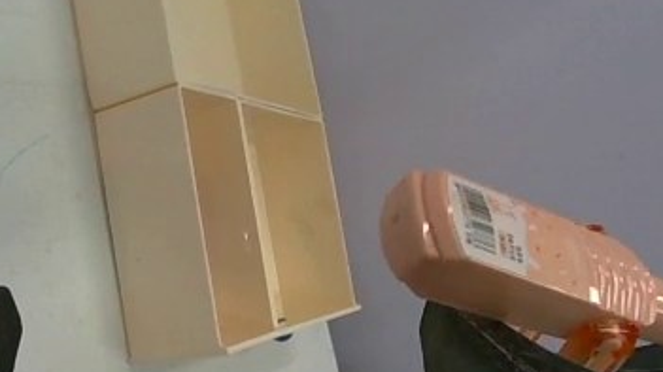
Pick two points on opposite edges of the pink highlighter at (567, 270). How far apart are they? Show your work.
Physical size ≈ 2.1 cm
Endpoints: (541, 333), (587, 226)
Size in the image = √((587 − 541)² + (333 − 226)²) = 116 px
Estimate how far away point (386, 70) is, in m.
0.746
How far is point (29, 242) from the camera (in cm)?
42.1
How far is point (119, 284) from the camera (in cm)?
48.1
